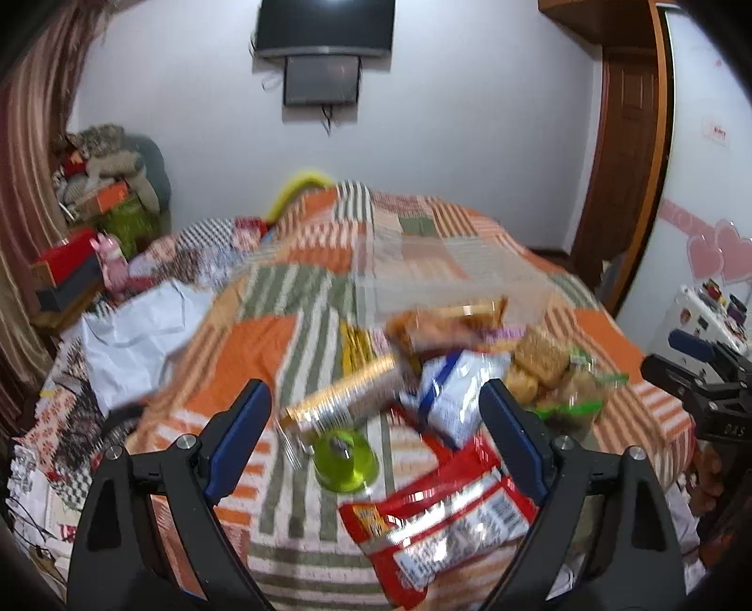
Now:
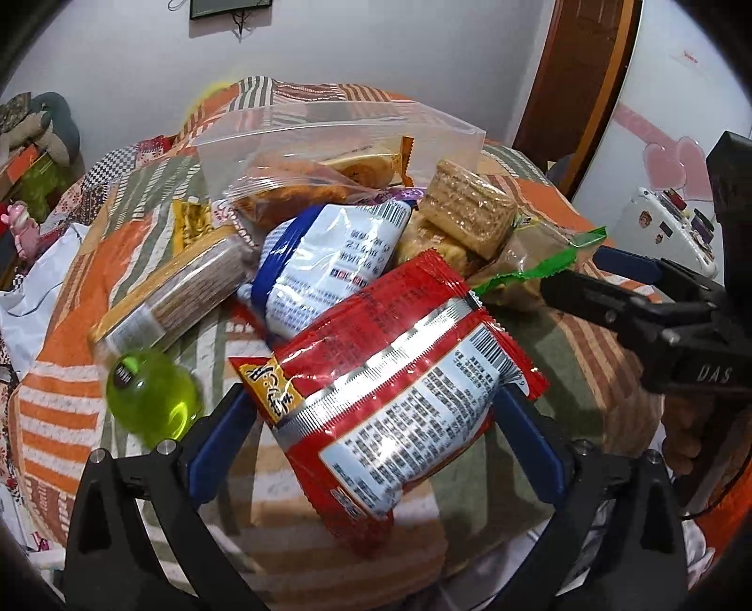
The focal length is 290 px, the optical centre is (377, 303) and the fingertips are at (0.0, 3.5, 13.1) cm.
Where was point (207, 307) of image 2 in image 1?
[379, 404]
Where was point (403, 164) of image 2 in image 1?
[500, 315]
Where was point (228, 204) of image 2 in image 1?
[381, 332]
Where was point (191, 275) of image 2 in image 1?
[373, 384]
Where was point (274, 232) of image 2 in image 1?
[430, 366]
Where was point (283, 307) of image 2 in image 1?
[443, 415]
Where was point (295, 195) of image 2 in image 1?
[443, 343]
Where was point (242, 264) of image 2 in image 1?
[402, 380]
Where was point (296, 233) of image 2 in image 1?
[449, 371]
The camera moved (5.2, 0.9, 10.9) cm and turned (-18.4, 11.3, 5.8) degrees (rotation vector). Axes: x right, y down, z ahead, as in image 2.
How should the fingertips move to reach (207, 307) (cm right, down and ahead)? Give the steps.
Same point in image 1: (379, 404)
Lens distortion: too large to triangulate
Estimated depth ~ 14.0 cm
Right of the camera ~ -9.4 cm
Down from the camera ~ 0.2 cm
From the fingertips = (right, down, depth) - fingertips = (-9.4, 0.2, 14.0) - (0.0, 3.5, 13.1) = (-9.4, -3.3, 0.9) cm
Would the fingertips close on that exact spot? no
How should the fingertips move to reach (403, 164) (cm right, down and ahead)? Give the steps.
Same point in image 1: (500, 315)
Lens distortion: too large to triangulate
Estimated depth ~ 21.1 cm
Right of the camera ~ 2.1 cm
Down from the camera ~ -11.1 cm
From the fingertips = (right, down, depth) - fingertips = (2.1, -11.1, 21.1) - (0.0, 3.5, 13.1) = (2.1, -14.6, 8.0) cm
Would the fingertips close on that exact spot? no
